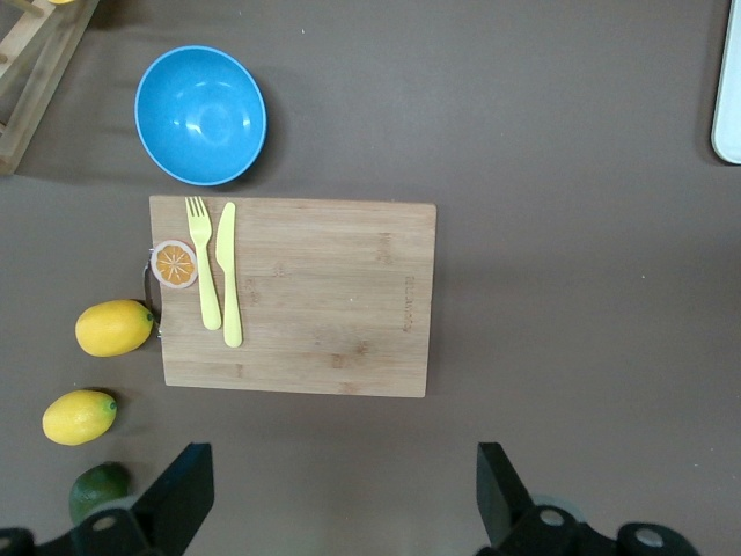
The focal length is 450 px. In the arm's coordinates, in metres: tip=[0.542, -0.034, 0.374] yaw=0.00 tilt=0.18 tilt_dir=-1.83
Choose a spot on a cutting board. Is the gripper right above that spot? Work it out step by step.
Cutting board: at (314, 295)
Where the gripper would land: (380, 253)
Offset right in the picture ≈ -0.080 m
Offset up in the picture ≈ -0.050 m
Picture right, in the arm's axes = (cos(yaw), sin(yaw)) = (cos(0.00), sin(0.00)) = (1.000, 0.000)
Picture up, in the arm's axes = (-sin(yaw), cos(yaw)) = (0.000, 1.000)
Move = offset right × picture right + offset up × picture up = -0.080 × (1.000, 0.000) + (-0.050) × (0.000, 1.000) = (-0.080, -0.050) m
Goal = tip + move = (0.542, -0.034) + (-0.080, -0.050) = (0.462, -0.084) m
Length of the move = √((-0.080)² + (-0.050)²) = 0.094 m
Lined up (within 0.02 m)? 0.094 ≥ 0.02, so no
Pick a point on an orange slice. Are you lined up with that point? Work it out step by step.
Orange slice: at (175, 262)
Where the gripper would land: (380, 253)
Offset right in the picture ≈ -0.244 m
Offset up in the picture ≈ -0.007 m
Picture right, in the arm's axes = (cos(yaw), sin(yaw)) = (cos(0.00), sin(0.00)) = (1.000, 0.000)
Picture up, in the arm's axes = (-sin(yaw), cos(yaw)) = (0.000, 1.000)
Move = offset right × picture right + offset up × picture up = -0.244 × (1.000, 0.000) + (-0.007) × (0.000, 1.000) = (-0.244, -0.007) m
Goal = tip + move = (0.542, -0.034) + (-0.244, -0.007) = (0.298, -0.041) m
Length of the move = √((-0.244)² + (-0.007)²) = 0.244 m
Lined up (within 0.02 m)? 0.244 ≥ 0.02, so no
